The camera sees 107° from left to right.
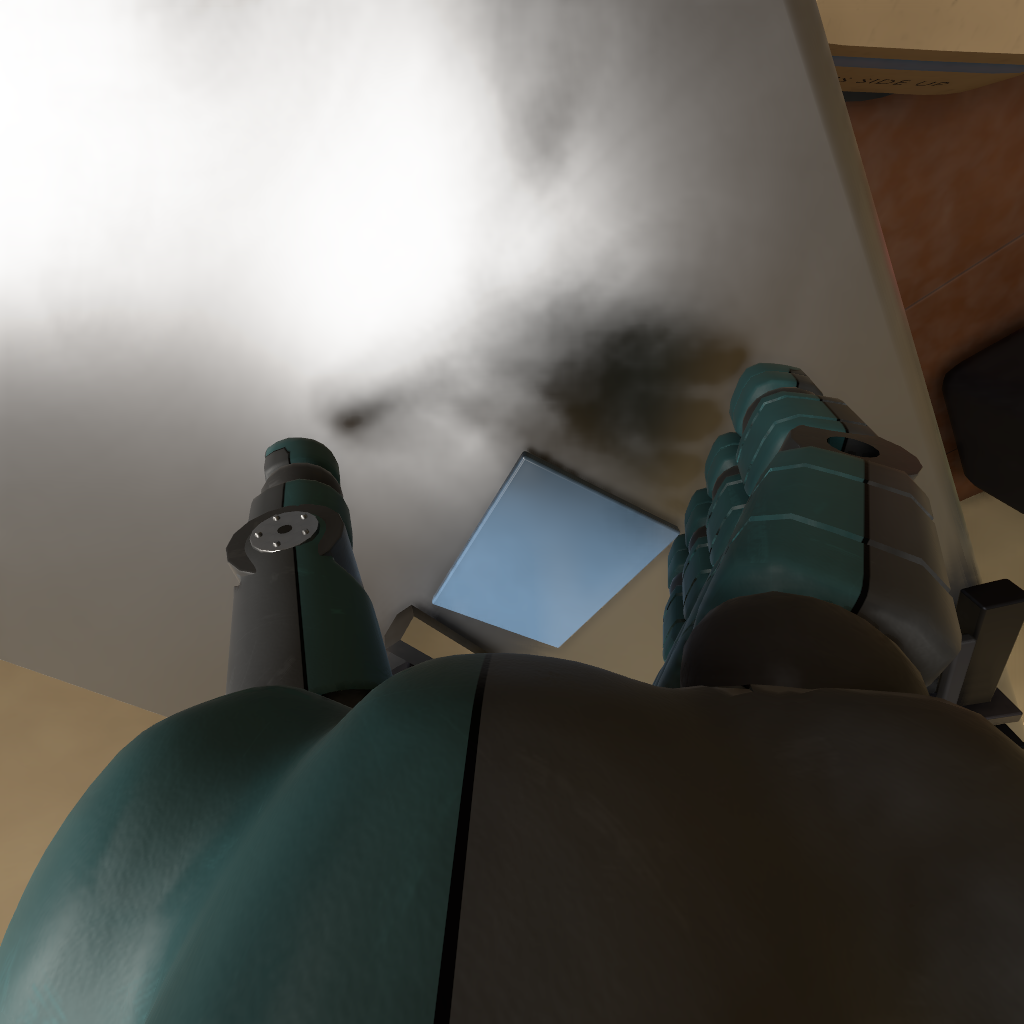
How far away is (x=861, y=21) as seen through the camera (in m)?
0.439

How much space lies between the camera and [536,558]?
245 mm

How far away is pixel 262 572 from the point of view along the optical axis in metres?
0.100

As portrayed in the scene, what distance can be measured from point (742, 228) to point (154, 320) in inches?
10.02

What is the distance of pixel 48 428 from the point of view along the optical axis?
0.208m

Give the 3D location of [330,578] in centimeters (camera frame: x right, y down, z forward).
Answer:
(-4.8, 1.8, 10.1)

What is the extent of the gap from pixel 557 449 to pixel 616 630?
0.169m

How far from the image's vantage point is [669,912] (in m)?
0.021

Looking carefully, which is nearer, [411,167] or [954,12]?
[411,167]

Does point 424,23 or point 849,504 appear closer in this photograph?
point 849,504

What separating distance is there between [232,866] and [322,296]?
0.628 feet

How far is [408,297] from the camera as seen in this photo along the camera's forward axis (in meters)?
0.164

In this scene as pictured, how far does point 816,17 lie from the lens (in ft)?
0.384

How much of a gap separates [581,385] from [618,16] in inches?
4.45

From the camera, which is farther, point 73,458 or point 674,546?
point 73,458

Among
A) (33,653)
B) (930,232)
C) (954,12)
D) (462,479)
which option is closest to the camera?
(462,479)

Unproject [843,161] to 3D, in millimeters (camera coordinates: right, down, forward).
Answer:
(117, -124, 134)

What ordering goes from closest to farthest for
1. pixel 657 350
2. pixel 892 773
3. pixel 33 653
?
pixel 892 773 → pixel 657 350 → pixel 33 653

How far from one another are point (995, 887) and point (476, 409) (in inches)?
7.55

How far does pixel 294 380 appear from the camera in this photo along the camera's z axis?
0.188 m

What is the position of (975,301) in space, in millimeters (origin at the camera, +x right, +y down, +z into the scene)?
(944, -428, 770)

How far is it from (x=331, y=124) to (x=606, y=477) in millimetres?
184

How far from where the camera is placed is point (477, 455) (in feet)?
0.687
